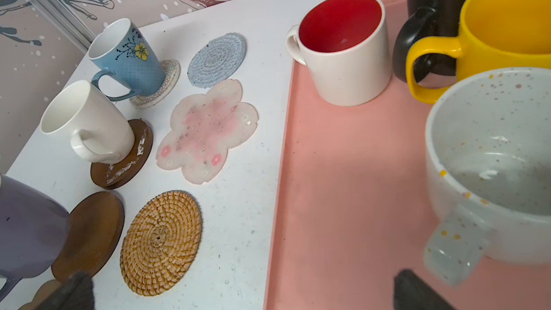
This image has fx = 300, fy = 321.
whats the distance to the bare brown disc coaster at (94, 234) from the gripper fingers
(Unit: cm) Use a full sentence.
The Euclidean distance from the gripper fingertips to the bare brown disc coaster at (94, 234) is 35.9 cm.
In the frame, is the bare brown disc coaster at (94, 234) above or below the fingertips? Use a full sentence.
The bare brown disc coaster at (94, 234) appears above the fingertips in the frame.
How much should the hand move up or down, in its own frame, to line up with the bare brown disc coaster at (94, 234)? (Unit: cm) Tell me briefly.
Move 21.6 cm down.
